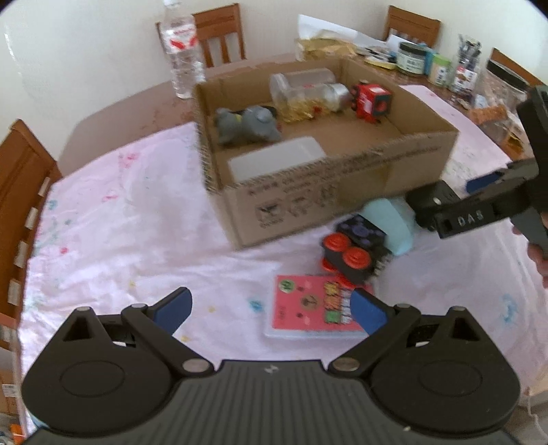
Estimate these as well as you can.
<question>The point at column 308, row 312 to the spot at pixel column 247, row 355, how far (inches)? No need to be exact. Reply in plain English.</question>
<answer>Straight-line distance, the point at column 308, row 312 to the spot at pixel column 247, row 355: 2 in.</answer>
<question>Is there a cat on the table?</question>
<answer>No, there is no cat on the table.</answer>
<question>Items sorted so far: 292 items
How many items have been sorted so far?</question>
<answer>So far, 292 items have been sorted.</answer>
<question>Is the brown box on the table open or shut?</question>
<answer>Open at the top</answer>
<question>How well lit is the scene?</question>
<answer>The scene is brightly and evenly lit.</answer>
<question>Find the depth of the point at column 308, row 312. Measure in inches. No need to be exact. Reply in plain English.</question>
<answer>Looking through the camera, the point at column 308, row 312 is about 7 in away.</answer>
